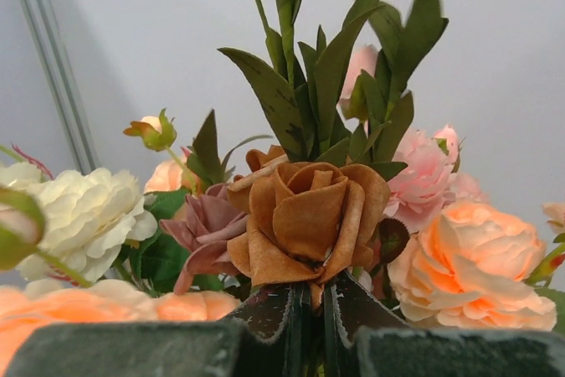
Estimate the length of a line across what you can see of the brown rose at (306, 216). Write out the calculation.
Physical span ≈ 3.4 cm
Opposite edges: (303, 281), (310, 162)
Span in pixels = √((310 − 303)² + (281 − 162)²) = 119 px
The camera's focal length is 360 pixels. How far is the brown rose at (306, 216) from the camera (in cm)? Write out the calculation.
Distance from the camera = focal length × physical span / span in pixels = 360 × 3.4 / 119 = 10.3 cm
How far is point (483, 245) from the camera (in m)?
0.151
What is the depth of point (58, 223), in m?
0.182
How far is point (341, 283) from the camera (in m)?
0.101
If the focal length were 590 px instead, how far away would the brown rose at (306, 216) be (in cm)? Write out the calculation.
Distance from the camera = focal length × physical span / span in pixels = 590 × 3.4 / 119 = 16.9 cm
